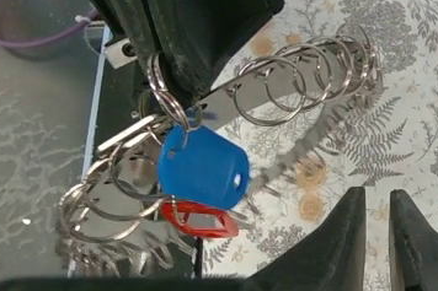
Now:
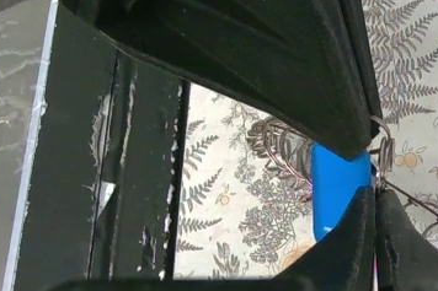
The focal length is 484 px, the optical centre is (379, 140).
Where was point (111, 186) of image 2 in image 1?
[146, 253]
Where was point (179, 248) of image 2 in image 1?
out of view
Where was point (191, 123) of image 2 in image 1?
hidden
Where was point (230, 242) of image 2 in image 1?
out of view
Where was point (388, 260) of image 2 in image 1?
on the gripper
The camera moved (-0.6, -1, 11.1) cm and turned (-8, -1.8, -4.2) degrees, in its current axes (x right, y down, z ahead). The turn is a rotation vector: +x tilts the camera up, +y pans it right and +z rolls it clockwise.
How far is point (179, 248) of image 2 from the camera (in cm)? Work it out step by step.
Same point in image 1: out of view, so can't triangulate
Estimated depth: about 39.7 cm
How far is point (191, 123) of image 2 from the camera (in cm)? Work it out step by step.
Same point in image 1: hidden, so can't triangulate
Estimated depth: about 42.2 cm
